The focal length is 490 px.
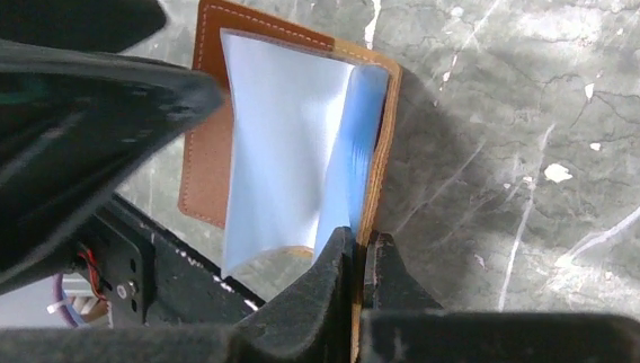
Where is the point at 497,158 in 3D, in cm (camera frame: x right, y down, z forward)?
(6.3, -0.8, 16.8)

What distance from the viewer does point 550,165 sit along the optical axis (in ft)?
0.510

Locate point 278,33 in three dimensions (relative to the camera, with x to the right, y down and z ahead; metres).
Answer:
(-0.015, -0.058, 0.194)

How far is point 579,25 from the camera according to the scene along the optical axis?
0.139m

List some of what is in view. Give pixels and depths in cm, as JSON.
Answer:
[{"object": "bluish sleeves", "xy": [284, 152], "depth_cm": 20.3}]

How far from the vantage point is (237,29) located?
198 millimetres

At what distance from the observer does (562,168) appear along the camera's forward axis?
0.501 feet

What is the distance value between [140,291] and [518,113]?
28.5 cm

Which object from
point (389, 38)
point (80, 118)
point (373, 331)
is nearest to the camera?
point (373, 331)

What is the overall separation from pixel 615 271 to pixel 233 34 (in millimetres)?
162

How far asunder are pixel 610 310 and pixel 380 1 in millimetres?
138

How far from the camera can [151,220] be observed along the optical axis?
0.343 m

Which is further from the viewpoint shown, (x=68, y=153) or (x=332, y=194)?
(x=332, y=194)

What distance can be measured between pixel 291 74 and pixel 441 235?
0.285ft

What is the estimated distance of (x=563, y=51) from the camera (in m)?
0.144

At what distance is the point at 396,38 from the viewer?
0.600ft

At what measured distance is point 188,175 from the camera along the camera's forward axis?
9.58 inches

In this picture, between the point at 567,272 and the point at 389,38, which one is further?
the point at 389,38
